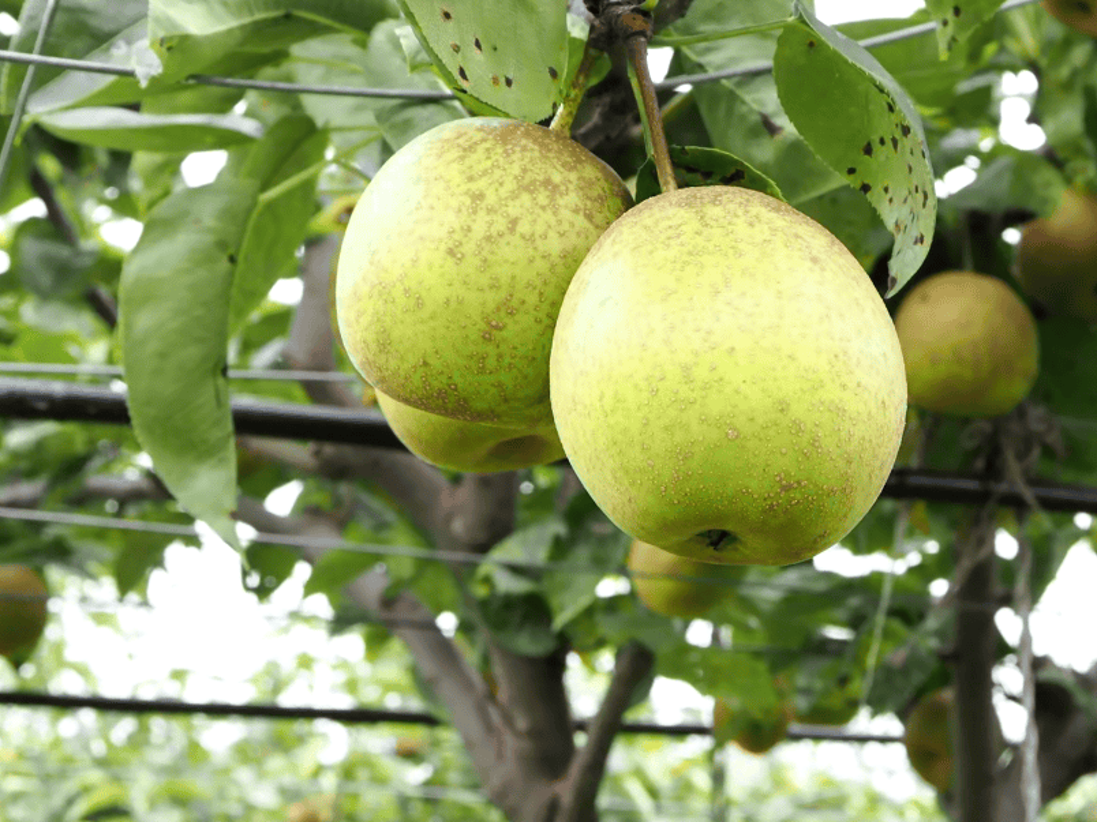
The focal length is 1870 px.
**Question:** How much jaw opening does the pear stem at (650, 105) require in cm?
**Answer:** 0.4 cm

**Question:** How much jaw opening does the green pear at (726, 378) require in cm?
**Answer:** 8.5 cm

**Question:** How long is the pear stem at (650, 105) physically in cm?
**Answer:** 4.2 cm

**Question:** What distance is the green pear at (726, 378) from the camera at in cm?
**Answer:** 39.9 cm

